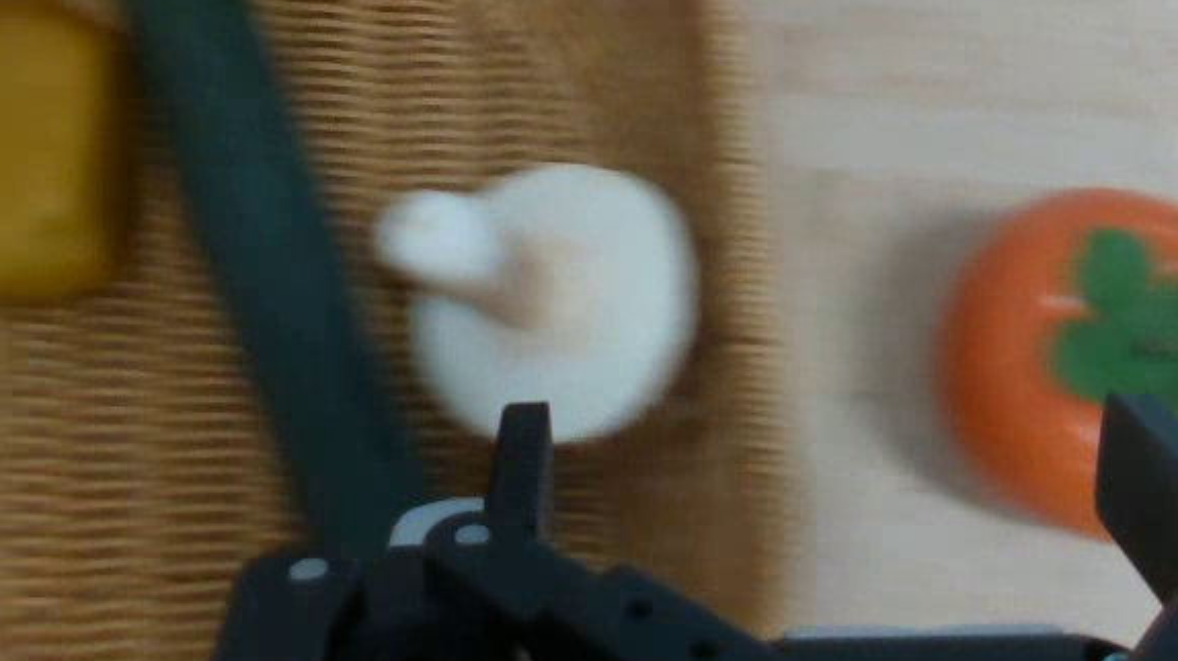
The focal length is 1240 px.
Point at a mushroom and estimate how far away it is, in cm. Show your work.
Position in the image: (559, 296)
Edge pixels: (412, 335), (697, 275)
Size in pixels = √((697 − 412)² + (335 − 275)²) = 291 px
Actual size ≈ 8.0 cm
Depth = focal length × actual size / size in pixels = 1240 × 8.0 / 291 = 34.1 cm
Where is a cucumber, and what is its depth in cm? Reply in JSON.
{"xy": [251, 253], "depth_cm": 31.8}
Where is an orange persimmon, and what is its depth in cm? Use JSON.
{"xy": [1090, 350], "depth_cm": 28.8}
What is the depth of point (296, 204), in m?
0.32
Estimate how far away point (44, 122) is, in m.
0.32
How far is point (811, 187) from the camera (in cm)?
37.0
